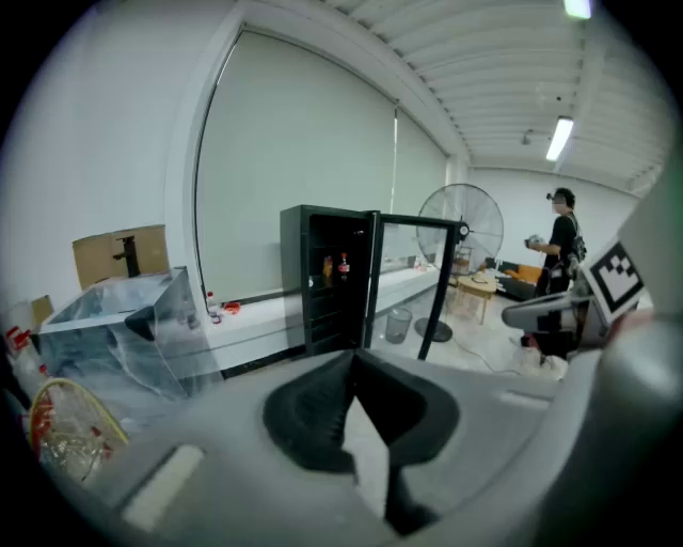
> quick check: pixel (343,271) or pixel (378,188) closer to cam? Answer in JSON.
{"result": "pixel (343,271)"}
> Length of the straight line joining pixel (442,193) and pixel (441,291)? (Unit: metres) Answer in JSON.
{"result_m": 0.895}
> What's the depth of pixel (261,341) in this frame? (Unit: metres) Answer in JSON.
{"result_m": 0.996}
